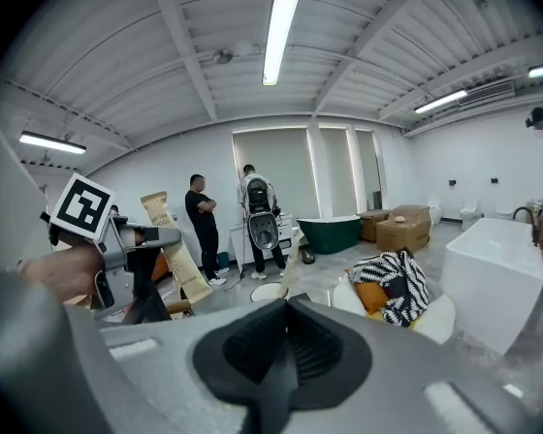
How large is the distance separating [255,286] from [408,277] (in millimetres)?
1739

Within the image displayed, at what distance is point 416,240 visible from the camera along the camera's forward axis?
1565 millimetres

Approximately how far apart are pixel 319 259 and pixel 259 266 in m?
1.004

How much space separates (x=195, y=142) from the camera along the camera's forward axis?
8.584 feet

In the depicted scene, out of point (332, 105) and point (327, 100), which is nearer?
point (327, 100)

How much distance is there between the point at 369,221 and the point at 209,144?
3375 mm

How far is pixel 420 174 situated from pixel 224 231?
548.2 cm

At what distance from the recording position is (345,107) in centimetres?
258.0

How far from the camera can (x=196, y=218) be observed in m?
2.077

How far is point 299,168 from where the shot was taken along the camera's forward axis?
2966 millimetres

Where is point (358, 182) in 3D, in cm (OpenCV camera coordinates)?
(201.5, -84.2, 306.5)

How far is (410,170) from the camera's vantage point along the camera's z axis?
307.3 cm

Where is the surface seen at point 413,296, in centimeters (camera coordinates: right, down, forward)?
(87.7, 49.2, 58.8)

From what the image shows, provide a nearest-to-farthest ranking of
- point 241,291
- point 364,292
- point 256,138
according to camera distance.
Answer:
point 364,292 → point 241,291 → point 256,138

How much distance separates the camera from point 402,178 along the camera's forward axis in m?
3.080

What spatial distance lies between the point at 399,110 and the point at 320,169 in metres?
2.307

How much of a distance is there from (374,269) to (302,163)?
260.6 centimetres

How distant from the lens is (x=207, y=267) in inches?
83.54

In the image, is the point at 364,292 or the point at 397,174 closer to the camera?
the point at 364,292

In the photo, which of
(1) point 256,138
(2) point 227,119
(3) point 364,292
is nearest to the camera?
(3) point 364,292

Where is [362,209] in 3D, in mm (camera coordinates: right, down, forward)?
(2140, -200, 3098)

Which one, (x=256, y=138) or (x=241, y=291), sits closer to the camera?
(x=241, y=291)

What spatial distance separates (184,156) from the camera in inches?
102.69
